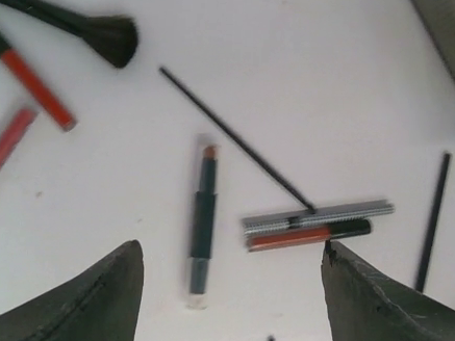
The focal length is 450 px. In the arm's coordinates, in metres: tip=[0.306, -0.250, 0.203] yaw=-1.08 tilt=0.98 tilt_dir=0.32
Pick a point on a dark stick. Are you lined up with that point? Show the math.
Dark stick: at (235, 138)
Going straight down, the gripper lands at: (171, 240)
Error right in the image ~ 0.048 m
Error up in the image ~ 0.077 m
Image right, in the arm's axes = (cos(yaw), sin(yaw)) = (cos(-1.08), sin(-1.08)) = (0.471, -0.882)
Image up, in the arm's axes = (-sin(yaw), cos(yaw)) = (0.882, 0.471)
Move = error right * image right + error up * image up = 0.048 * (0.471, -0.882) + 0.077 * (0.882, 0.471) = (0.091, -0.006) m
New position = tip + move = (0.306, -0.250) + (0.091, -0.006) = (0.397, -0.256) m
Distance to move = sqrt(0.091**2 + (-0.006)**2) = 0.091 m
Lined up (within 0.02 m)? 0.091 >= 0.02, so no
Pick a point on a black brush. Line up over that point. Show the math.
Black brush: at (109, 34)
Going straight down, the gripper lands at: (171, 240)
Error right in the image ~ -0.047 m
Error up in the image ~ 0.145 m
Image right, in the arm's axes = (cos(yaw), sin(yaw)) = (cos(-1.08), sin(-1.08)) = (0.471, -0.882)
Image up, in the arm's axes = (-sin(yaw), cos(yaw)) = (0.882, 0.471)
Move = error right * image right + error up * image up = -0.047 * (0.471, -0.882) + 0.145 * (0.882, 0.471) = (0.106, 0.110) m
New position = tip + move = (0.306, -0.250) + (0.106, 0.110) = (0.412, -0.140) m
Distance to move = sqrt(0.106**2 + 0.110**2) = 0.153 m
Lined up already (within 0.02 m)? 0.153 >= 0.02, so no
